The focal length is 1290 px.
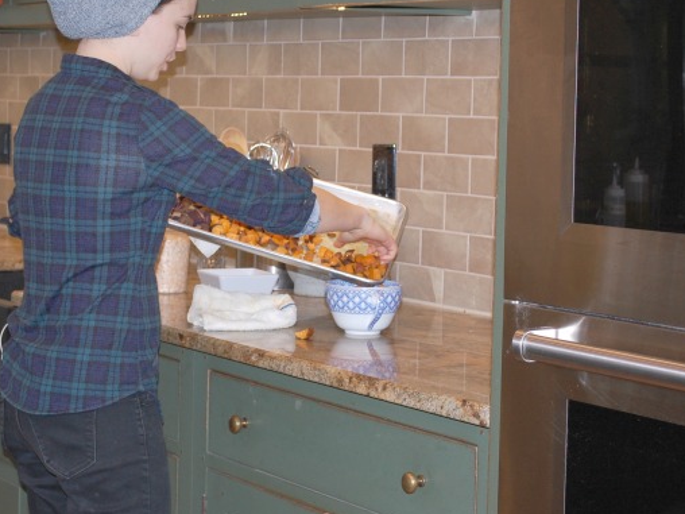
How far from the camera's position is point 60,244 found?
1880mm

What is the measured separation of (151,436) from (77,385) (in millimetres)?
145

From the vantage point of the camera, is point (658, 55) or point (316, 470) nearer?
point (658, 55)

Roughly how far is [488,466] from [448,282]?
0.94 m

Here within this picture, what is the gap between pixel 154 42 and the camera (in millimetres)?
1945

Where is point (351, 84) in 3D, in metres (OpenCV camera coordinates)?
(0.02, -0.39, 2.91)

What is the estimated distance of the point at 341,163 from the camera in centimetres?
296

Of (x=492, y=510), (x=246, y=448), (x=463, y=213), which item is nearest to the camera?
(x=492, y=510)

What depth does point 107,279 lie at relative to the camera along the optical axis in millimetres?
1903

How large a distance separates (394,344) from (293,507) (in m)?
0.35

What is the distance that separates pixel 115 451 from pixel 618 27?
950 millimetres

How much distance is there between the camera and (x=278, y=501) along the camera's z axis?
222 centimetres

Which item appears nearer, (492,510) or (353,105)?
(492,510)

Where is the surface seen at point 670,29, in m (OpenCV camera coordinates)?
(0.38, -0.27, 1.51)

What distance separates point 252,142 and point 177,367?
89 centimetres

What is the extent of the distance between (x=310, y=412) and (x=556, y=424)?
544 mm

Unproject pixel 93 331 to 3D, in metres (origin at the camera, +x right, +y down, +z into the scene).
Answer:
(-0.37, 0.11, 1.91)

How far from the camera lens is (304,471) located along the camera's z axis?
2172 millimetres

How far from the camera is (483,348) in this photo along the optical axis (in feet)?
7.68

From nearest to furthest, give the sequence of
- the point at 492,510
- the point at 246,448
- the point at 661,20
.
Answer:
the point at 661,20, the point at 492,510, the point at 246,448

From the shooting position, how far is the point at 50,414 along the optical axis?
1922 millimetres

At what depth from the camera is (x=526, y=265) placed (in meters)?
1.72

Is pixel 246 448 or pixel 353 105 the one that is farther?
pixel 353 105
